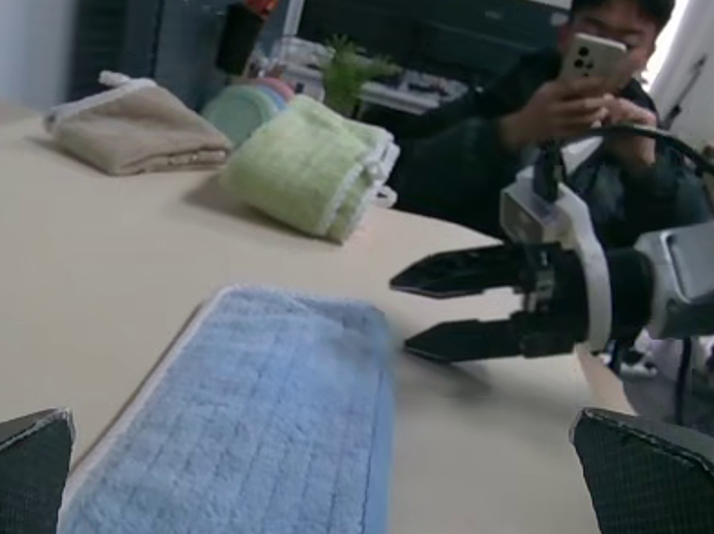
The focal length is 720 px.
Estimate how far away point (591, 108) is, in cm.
104.5
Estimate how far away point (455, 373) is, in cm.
43.8
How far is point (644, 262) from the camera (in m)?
0.39
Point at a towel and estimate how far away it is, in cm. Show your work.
Location: (133, 128)
Endpoints: (81, 100), (205, 168)
Size in pixels = sqrt((205 - 81)^2 + (168 - 100)^2) = 141 px
True size ≈ 14.2 cm
Depth = focal length * true size / size in pixels = 720 * 14.2 / 141 = 72.5 cm
